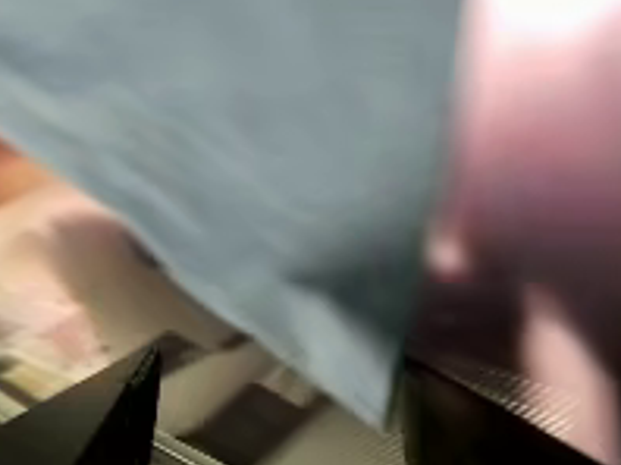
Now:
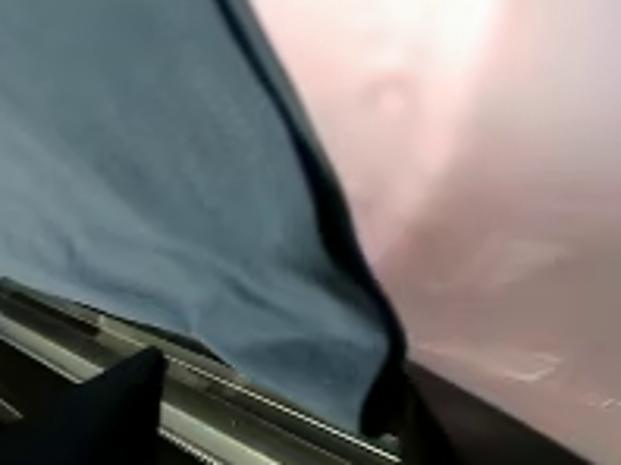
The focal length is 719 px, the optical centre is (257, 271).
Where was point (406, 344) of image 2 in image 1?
moved
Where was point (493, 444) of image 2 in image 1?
on the gripper
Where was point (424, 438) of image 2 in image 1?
on the gripper
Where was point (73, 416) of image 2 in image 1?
on the gripper
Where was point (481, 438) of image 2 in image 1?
on the gripper
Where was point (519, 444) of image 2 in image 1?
on the gripper
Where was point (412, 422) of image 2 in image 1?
on the gripper
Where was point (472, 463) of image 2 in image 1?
on the gripper
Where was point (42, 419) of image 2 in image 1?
on the gripper
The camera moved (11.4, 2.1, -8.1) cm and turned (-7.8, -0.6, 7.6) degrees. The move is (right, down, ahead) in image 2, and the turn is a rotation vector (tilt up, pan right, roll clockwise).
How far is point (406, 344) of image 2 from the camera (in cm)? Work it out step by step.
Match in image 1: it moved, so can't triangulate
Depth by eye ≈ 16.9 cm
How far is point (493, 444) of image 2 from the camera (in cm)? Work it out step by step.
Match in image 1: it moves with the camera, so can't triangulate
Depth by eye ≈ 11.6 cm
